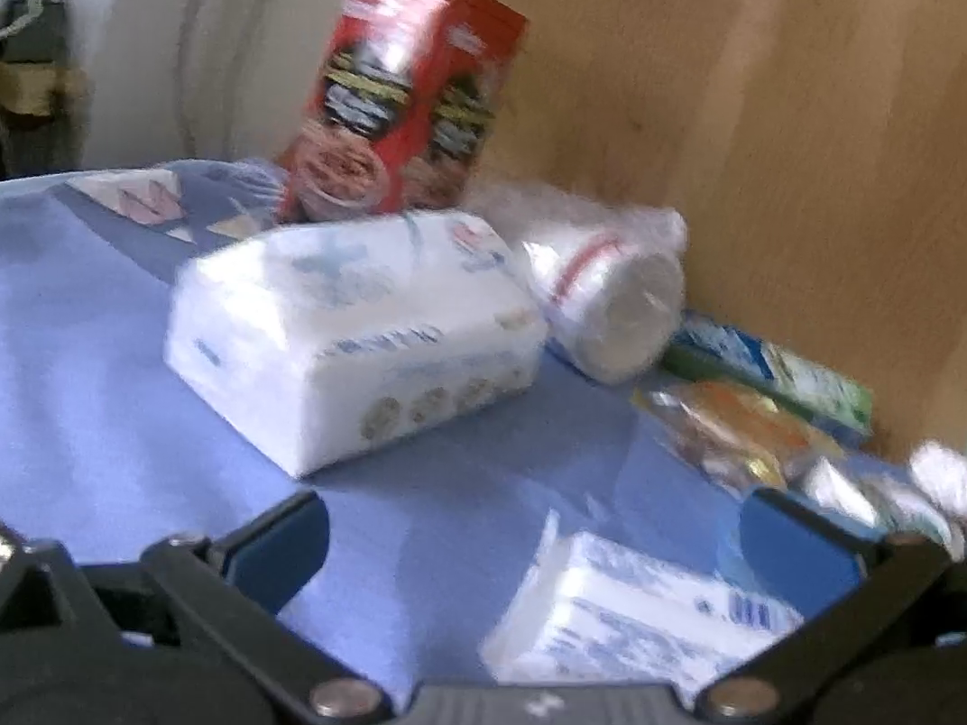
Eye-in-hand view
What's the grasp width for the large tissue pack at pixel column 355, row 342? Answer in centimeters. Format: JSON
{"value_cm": 8.3}
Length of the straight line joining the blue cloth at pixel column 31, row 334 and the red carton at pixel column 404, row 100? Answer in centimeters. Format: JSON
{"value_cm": 22.4}
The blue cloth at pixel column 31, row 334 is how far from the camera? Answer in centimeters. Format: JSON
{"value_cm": 20.9}
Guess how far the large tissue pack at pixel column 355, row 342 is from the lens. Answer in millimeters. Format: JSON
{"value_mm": 217}
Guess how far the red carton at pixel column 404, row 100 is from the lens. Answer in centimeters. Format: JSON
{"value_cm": 34.3}
